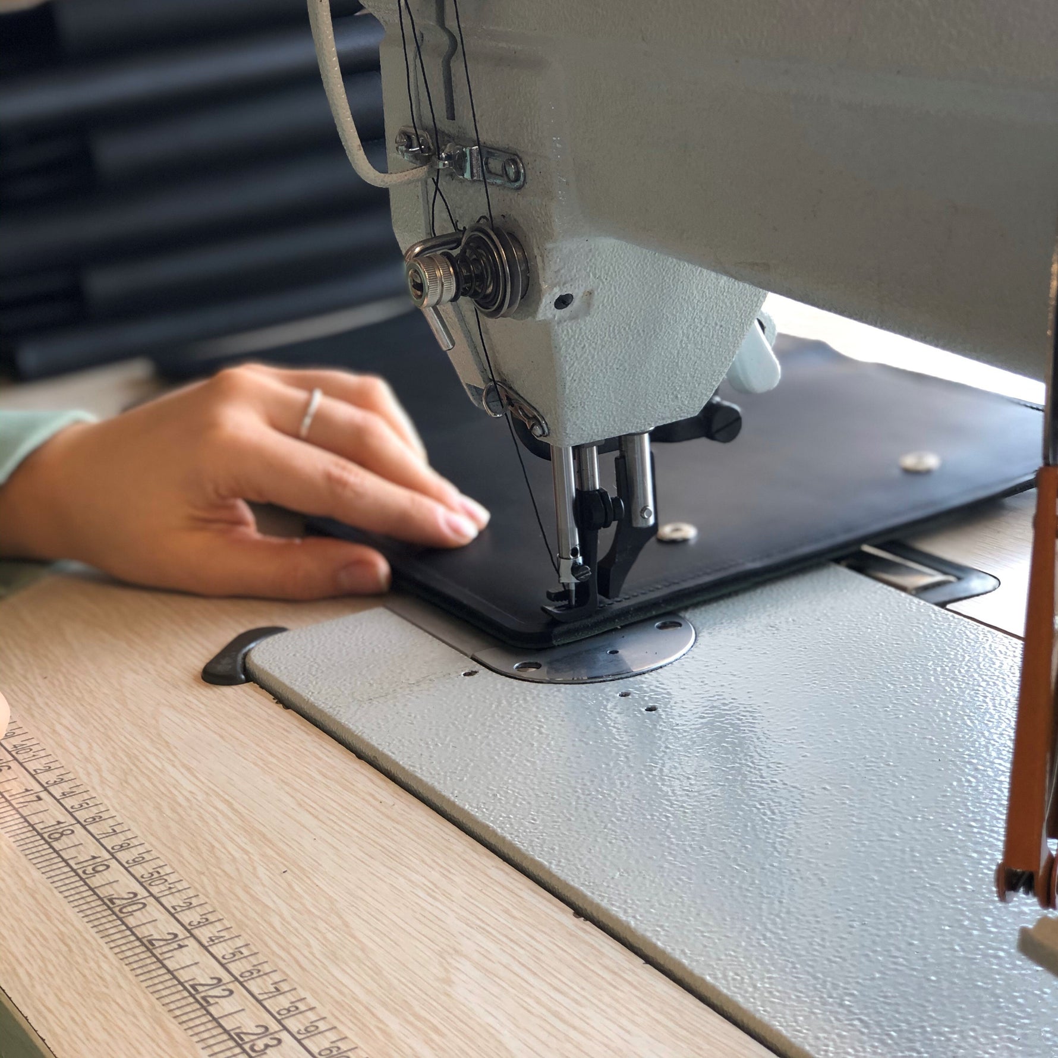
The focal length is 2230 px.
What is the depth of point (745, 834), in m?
0.617
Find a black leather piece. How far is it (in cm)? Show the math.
Location: (714, 487)
Endpoints: (333, 529), (1037, 439)
Apparent size = sqrt((1037 - 333)**2 + (529 - 439)**2) = 710 px
True size ~ 25.9 cm
Depth = focal length * true size / apparent size = 2230 * 25.9 / 710 = 81.3 cm
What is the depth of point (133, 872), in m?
0.624
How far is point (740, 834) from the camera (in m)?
0.617
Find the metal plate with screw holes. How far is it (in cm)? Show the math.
Location: (598, 654)
Endpoints: (475, 660), (693, 639)
Apparent size = sqrt((693 - 475)**2 + (660 - 639)**2) = 219 px
True size ~ 7.0 cm
Depth = focal length * true size / apparent size = 2230 * 7.0 / 219 = 71.3 cm
